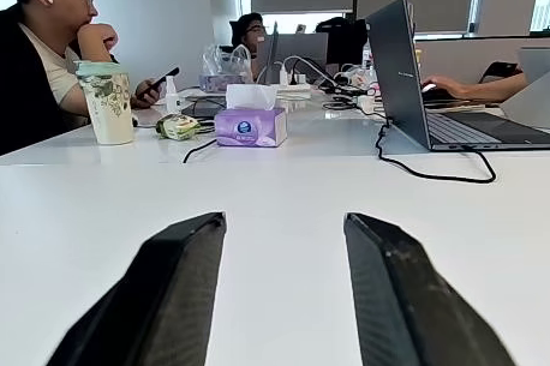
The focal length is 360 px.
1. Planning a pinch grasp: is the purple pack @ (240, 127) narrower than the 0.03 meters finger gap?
Nope.
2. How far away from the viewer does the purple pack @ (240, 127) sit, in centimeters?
67.0 centimeters.
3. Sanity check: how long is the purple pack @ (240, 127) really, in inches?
5.3 inches.
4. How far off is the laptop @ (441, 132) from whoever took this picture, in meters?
0.707 meters.
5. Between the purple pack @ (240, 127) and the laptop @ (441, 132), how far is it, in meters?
0.386 meters.
